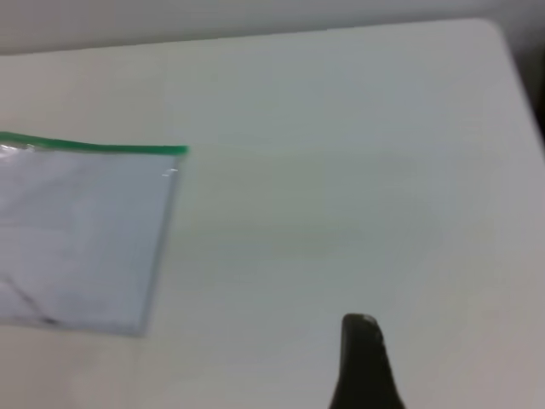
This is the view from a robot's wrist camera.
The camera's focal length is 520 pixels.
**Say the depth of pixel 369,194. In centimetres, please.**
Approx. 57.9 cm

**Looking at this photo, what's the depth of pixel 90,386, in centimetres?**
Approx. 51.0 cm

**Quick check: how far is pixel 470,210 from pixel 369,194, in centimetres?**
Approx. 10.7 cm

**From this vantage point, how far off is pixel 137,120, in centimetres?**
Approx. 66.7 cm

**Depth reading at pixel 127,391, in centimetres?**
Approx. 50.3 cm

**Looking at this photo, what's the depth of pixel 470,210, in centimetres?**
Approx. 55.7 cm

